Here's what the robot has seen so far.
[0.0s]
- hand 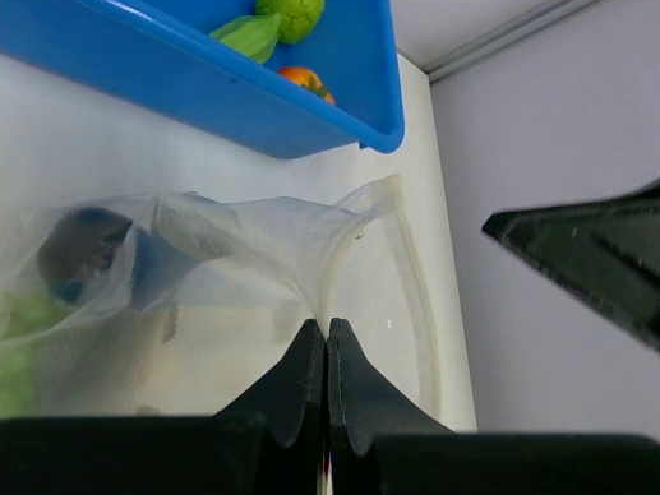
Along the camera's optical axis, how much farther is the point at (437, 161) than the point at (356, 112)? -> ~32.1 centimeters
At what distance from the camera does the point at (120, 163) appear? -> ~39.1 centimeters
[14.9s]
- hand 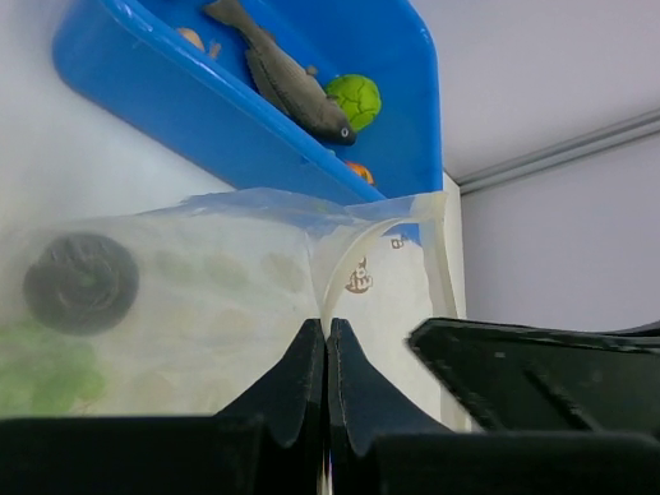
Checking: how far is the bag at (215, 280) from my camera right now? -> ~37.1 centimeters
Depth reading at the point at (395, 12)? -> ~59.9 centimeters
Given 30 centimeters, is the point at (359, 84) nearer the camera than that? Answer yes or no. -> no
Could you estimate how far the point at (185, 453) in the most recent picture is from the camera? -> ~3.2 centimeters
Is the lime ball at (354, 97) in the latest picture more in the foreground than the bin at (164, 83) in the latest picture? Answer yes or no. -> no
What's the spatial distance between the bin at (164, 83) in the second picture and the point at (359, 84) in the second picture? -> ~30.3 centimeters
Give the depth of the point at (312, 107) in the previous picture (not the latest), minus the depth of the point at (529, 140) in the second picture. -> -46.6 centimeters
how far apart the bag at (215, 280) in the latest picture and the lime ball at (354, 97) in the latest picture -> ~31.2 centimeters
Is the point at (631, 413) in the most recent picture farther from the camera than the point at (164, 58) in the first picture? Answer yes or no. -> no
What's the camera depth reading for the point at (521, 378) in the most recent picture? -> ~15.4 centimeters
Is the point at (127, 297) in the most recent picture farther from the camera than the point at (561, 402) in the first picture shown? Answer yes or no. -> no
